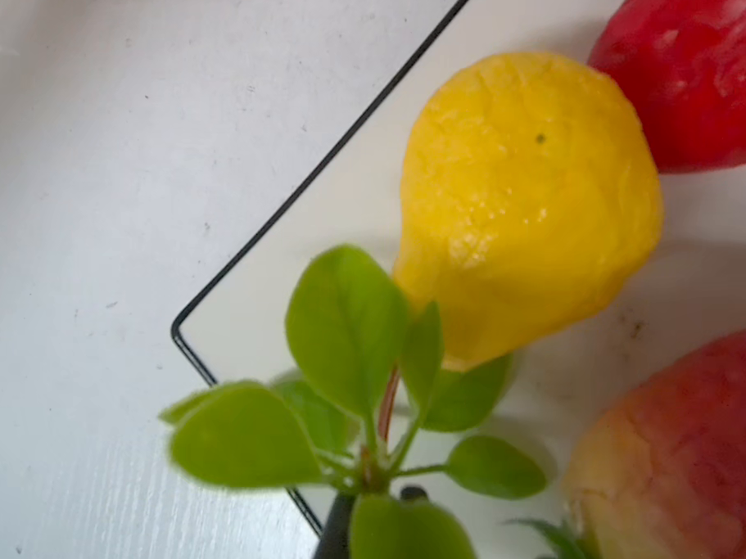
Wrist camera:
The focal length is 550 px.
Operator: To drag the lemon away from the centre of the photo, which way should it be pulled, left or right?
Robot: right
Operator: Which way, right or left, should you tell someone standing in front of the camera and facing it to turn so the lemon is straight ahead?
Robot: left
